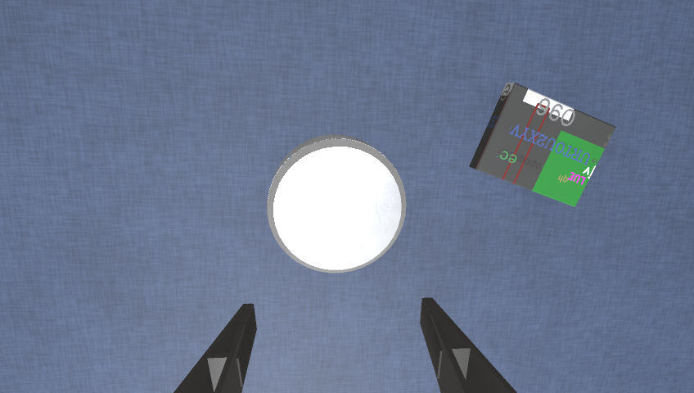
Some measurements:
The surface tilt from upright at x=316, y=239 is 90 degrees.
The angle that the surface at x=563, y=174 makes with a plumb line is 90 degrees.
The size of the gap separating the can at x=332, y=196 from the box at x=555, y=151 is 0.054 metres.
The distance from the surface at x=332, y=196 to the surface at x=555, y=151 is 0.156 metres.
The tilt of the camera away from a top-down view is 16 degrees.
